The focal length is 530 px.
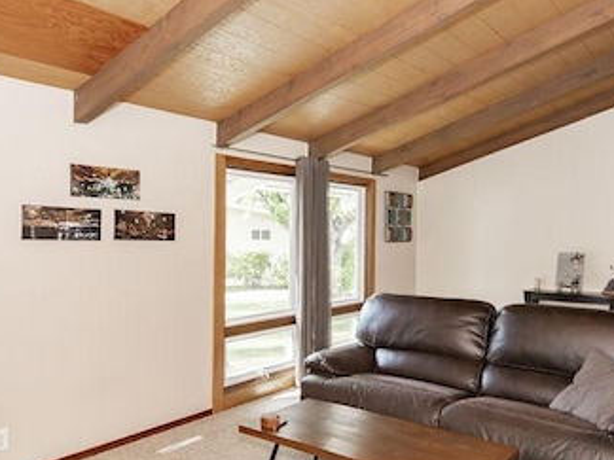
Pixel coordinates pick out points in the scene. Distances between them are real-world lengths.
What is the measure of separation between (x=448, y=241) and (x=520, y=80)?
2419 millimetres

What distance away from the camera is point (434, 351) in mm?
3536

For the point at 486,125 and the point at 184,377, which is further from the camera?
the point at 486,125

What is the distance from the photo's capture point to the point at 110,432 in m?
3.36

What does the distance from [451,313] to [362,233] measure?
7.45 feet

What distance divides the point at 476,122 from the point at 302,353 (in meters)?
2.65

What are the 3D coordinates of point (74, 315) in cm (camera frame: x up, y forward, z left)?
(-52, 318, 142)

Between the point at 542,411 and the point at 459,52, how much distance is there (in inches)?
90.9

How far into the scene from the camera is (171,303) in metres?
3.77

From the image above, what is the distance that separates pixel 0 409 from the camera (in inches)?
112

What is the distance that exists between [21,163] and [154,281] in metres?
1.16

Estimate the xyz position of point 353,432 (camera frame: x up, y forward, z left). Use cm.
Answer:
(-98, 254, -22)

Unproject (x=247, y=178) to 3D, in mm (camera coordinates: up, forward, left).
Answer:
(437, 4538, 523)

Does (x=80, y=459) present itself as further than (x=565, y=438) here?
Yes

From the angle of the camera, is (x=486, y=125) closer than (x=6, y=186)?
No

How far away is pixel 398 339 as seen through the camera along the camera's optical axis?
3.72 meters

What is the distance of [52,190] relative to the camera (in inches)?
120

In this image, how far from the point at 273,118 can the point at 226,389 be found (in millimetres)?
2198

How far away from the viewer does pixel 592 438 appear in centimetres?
243

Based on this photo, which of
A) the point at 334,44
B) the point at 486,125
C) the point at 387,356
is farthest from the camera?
the point at 486,125

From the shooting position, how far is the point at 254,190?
4676 mm

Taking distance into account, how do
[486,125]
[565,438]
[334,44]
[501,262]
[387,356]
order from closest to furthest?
[565,438], [334,44], [387,356], [486,125], [501,262]

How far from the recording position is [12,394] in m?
2.89
